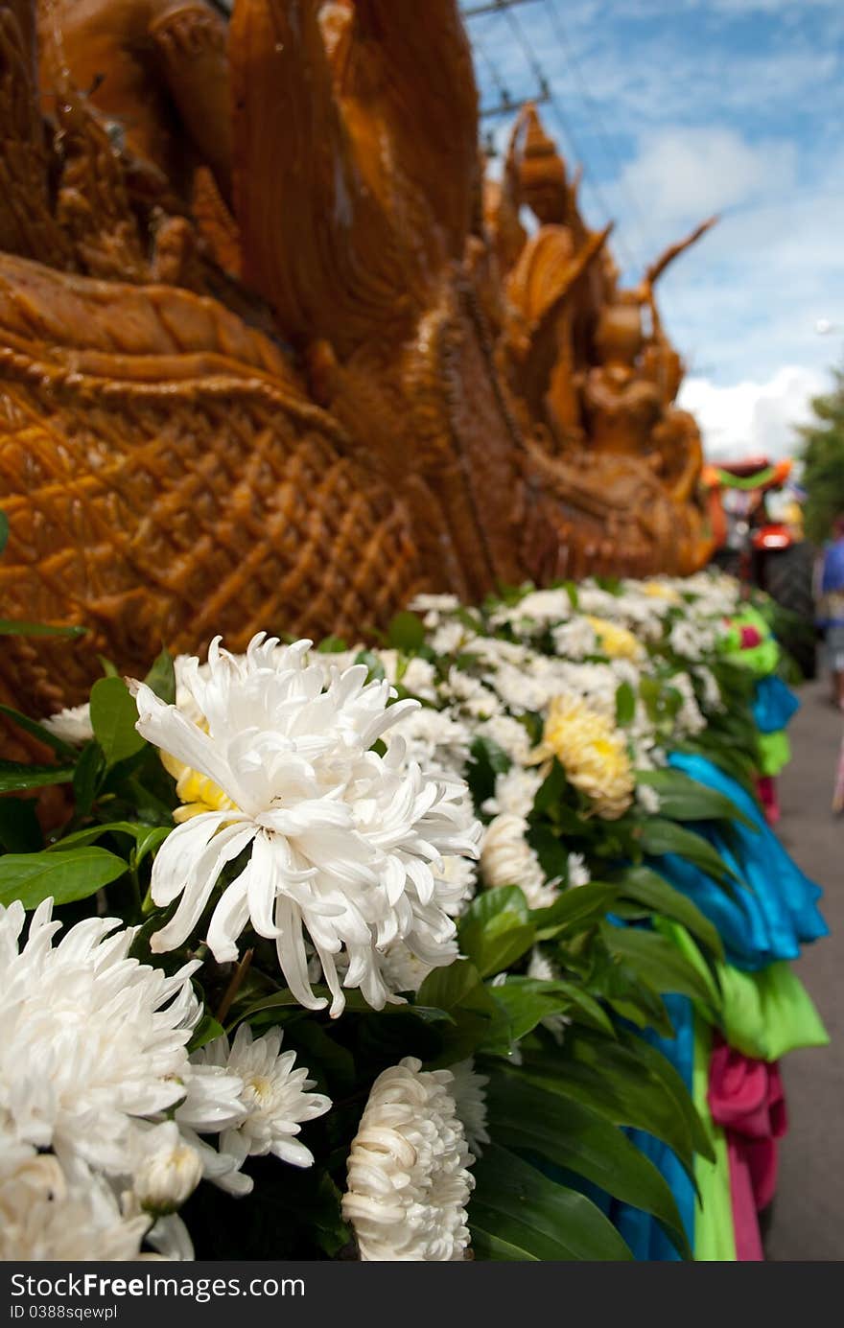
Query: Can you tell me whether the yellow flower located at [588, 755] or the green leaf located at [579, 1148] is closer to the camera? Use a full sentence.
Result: Weighing the yellow flower located at [588, 755] against the green leaf located at [579, 1148] for camera distance, the nearer is the green leaf.
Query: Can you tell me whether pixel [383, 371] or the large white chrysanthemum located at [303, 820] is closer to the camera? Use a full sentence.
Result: Weighing pixel [383, 371] against the large white chrysanthemum located at [303, 820] for camera distance, the nearer is the large white chrysanthemum located at [303, 820].
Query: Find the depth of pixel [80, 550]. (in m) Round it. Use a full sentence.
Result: Pixel [80, 550] appears at a camera distance of 0.63 m.
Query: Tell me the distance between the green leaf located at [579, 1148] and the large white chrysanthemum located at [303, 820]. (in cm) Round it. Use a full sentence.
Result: The large white chrysanthemum located at [303, 820] lies at a distance from the green leaf located at [579, 1148] of about 25 cm.
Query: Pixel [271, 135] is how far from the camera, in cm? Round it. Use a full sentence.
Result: The depth of pixel [271, 135] is 84 cm.
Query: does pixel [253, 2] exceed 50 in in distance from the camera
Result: no
